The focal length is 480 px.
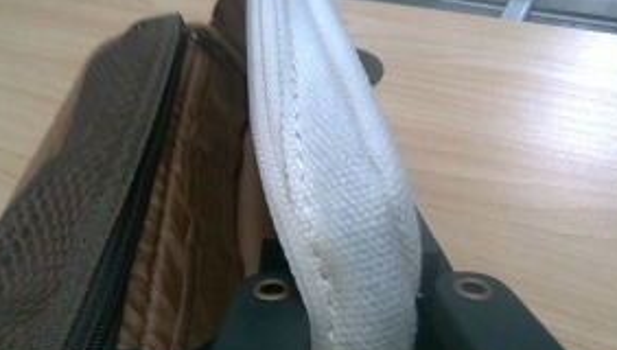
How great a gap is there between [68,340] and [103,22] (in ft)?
1.04

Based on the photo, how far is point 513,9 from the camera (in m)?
1.42

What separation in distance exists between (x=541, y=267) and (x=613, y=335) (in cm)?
3.1

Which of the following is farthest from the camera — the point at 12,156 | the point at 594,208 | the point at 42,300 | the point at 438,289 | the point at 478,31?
the point at 478,31

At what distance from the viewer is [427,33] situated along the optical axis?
29.5 centimetres

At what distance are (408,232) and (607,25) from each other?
1.60 meters

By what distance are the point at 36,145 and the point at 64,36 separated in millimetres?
124

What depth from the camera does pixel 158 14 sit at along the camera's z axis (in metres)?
0.35

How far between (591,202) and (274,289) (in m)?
0.17

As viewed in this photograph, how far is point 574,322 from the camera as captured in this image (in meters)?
0.16

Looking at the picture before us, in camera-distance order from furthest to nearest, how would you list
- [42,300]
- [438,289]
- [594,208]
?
1. [594,208]
2. [42,300]
3. [438,289]

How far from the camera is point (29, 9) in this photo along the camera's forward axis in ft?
1.25

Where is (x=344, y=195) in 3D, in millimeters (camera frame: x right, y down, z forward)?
(6, 3, 79)

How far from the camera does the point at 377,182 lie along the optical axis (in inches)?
3.25

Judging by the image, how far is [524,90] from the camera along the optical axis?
0.25 metres

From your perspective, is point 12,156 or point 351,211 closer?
point 351,211

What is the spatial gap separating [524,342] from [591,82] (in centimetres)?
23.1

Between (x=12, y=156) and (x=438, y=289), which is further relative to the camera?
(x=12, y=156)

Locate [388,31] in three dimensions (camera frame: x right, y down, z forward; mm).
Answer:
(50, -90, 301)

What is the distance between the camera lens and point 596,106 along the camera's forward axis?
23.3 cm

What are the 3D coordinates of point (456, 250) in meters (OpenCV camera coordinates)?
(0.057, 0.029, 0.184)

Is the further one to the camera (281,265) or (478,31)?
(478,31)

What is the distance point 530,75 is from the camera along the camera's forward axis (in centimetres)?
25.6
